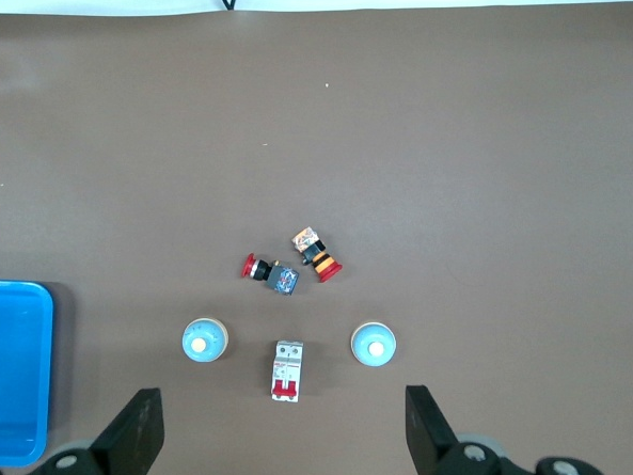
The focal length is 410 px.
Can you tell how far the spot at (280, 413) is from the camera? Round it.
Answer:
60cm
Tell me the distance from the viewpoint to the spot at (148, 165). Round it.
Answer:
62cm
Find the distance between the spot at (297, 125) and the spot at (148, 165). Round it.
Answer:
23cm
